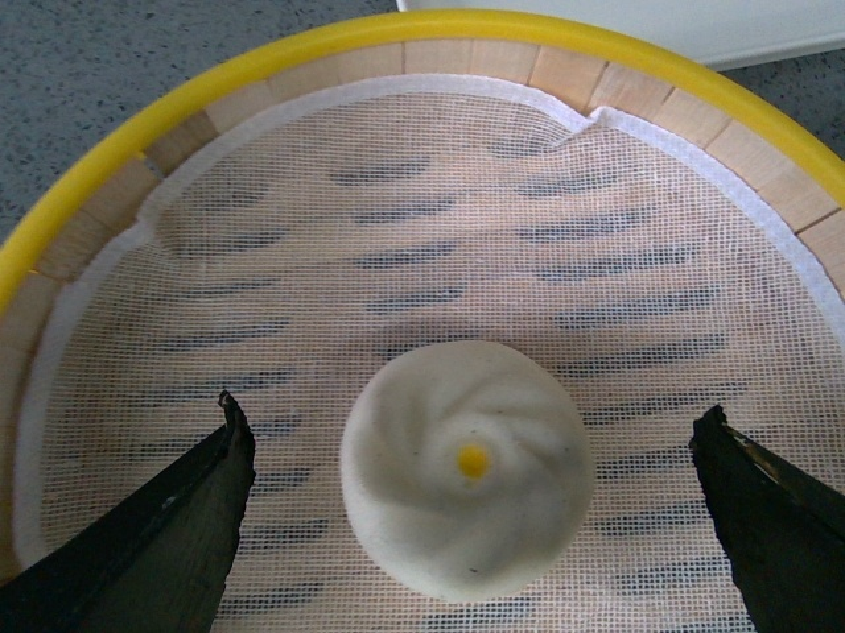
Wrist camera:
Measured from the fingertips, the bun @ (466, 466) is 0.2 inches away.
